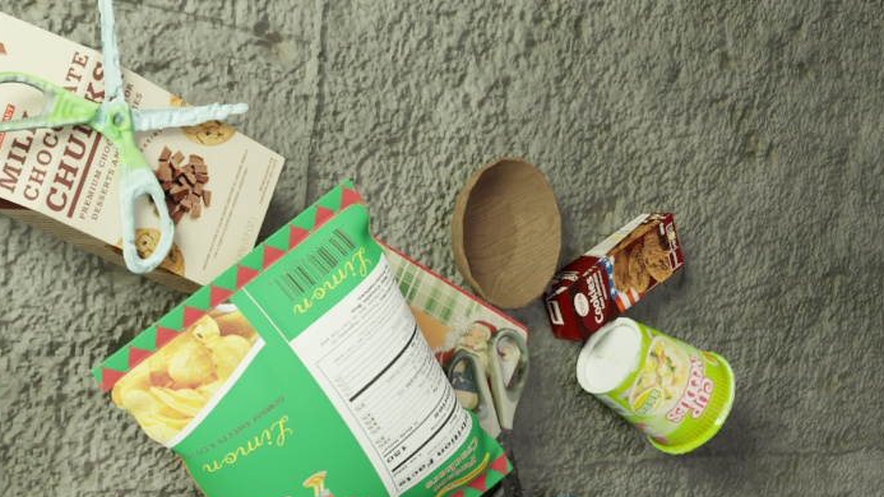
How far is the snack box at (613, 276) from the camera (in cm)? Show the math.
Endpoints: (548, 320), (676, 226)
Actual size ≈ 13.6 cm
Size in pixels = √((676 − 548)² + (320 − 226)²) = 159 px
Focal length ≈ 1170 px
Depth = focal length × actual size ÷ size in pixels = 1170 × 13.6 ÷ 159 = 100.1 cm
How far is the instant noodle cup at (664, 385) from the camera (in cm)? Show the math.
Endpoints: (578, 356), (728, 416)
Actual size ≈ 14.0 cm
Size in pixels = √((728 − 578)² + (416 − 356)²) = 162 px
Depth = focal length × actual size ÷ size in pixels = 1170 × 14.0 ÷ 162 = 101.1 cm
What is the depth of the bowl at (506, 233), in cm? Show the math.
Endpoints: (506, 157), (506, 309)
Actual size ≈ 11.9 cm
Size in pixels = 309 − 157 = 152 px
Depth = focal length × actual size ÷ size in pixels = 1170 × 11.9 ÷ 152 = 91.6 cm
